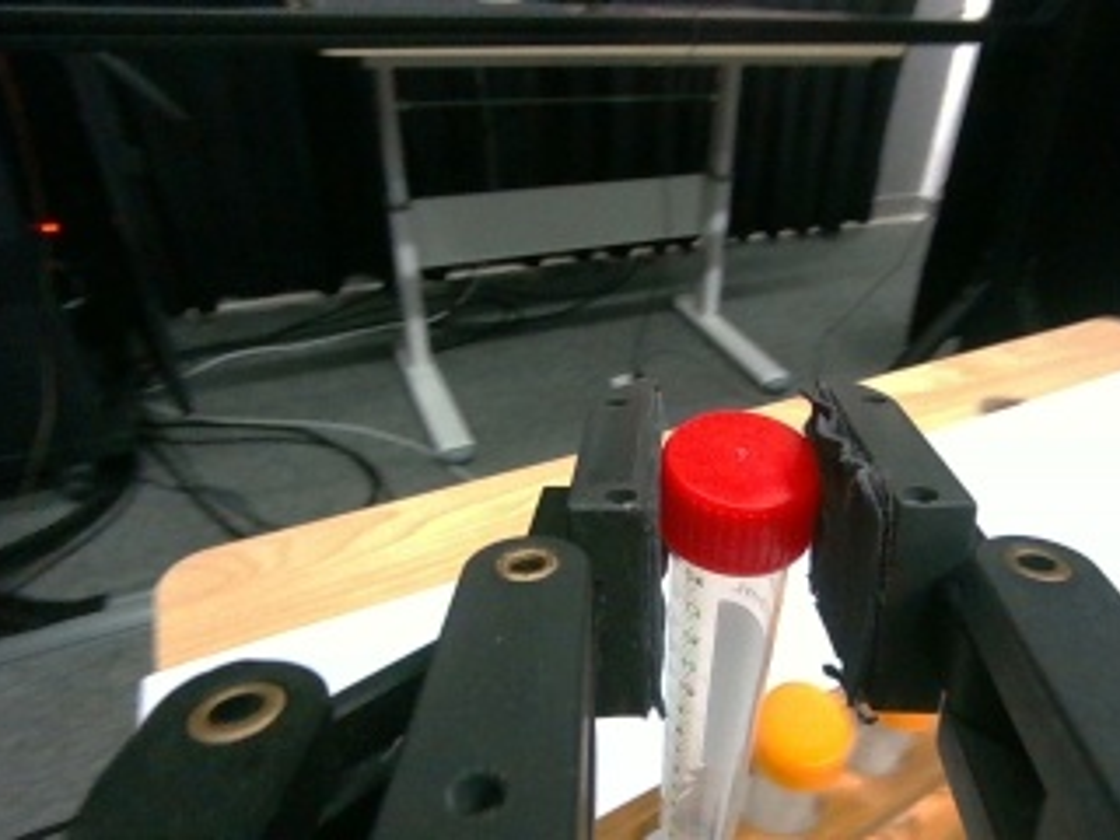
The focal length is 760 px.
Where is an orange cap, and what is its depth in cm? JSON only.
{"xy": [806, 729], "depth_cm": 16.1}
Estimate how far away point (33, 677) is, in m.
1.024
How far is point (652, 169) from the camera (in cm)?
213.3
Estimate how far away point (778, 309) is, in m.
2.102
